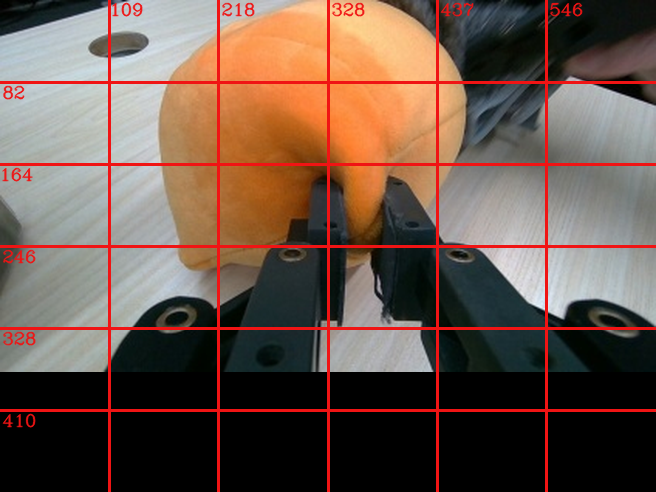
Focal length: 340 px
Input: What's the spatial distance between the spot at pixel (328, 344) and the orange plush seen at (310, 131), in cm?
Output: Roughly 10.4 cm
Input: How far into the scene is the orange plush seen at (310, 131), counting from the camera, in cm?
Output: Roughly 8.5 cm
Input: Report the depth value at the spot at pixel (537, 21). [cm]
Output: Roughly 15.0 cm
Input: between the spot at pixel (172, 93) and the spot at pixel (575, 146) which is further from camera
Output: The spot at pixel (575, 146)
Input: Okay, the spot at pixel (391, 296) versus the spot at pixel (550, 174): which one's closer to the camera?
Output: The spot at pixel (391, 296)
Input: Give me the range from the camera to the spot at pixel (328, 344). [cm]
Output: Roughly 14.7 cm
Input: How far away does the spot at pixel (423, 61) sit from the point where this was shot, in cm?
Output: Roughly 11.1 cm
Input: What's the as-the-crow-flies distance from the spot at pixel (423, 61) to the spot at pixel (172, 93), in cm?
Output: Roughly 8.0 cm
